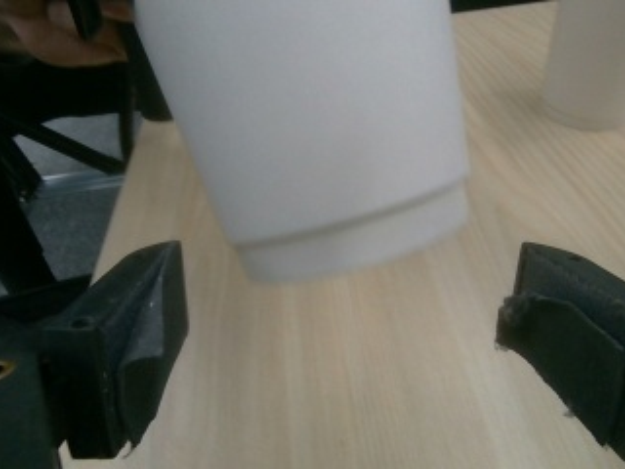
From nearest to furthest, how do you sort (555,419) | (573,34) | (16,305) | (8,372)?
(8,372), (555,419), (573,34), (16,305)

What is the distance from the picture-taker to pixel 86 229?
3.666 feet

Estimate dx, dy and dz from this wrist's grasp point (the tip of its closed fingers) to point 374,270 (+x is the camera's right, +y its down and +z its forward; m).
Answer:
(0.026, 0.013, 0.119)

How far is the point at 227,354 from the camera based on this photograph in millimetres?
206

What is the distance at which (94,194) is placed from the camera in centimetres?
120.8

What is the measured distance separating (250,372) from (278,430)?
0.03 m

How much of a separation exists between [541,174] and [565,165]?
0.02m

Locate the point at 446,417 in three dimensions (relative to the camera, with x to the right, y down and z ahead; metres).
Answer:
(0.056, 0.077, 0.178)

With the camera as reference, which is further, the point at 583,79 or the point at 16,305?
the point at 16,305

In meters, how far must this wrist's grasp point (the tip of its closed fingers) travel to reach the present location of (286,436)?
0.10

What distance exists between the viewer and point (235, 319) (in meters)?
0.22

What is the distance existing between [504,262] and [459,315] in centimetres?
4.3

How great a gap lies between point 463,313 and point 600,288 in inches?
5.57

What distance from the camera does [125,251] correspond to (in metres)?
0.26

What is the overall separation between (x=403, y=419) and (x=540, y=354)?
108 mm

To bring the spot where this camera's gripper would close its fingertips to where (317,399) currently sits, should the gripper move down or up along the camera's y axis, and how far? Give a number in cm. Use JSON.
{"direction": "down", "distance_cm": 6.7}

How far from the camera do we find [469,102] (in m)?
0.33

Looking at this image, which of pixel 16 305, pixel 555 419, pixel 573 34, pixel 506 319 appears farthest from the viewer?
pixel 16 305

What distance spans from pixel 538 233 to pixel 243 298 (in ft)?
0.55

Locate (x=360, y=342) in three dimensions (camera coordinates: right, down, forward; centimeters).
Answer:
(2.3, 5.2, 20.4)

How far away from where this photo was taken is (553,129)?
0.30 meters

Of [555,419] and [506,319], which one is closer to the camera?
[506,319]

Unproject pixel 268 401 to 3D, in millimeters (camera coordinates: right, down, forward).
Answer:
(-20, 75, 189)

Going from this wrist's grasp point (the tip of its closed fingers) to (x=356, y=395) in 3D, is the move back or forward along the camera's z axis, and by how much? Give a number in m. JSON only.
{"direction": "forward", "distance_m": 0.075}

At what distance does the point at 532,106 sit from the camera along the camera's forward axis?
1.047ft

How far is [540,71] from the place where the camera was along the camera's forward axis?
1.150 feet
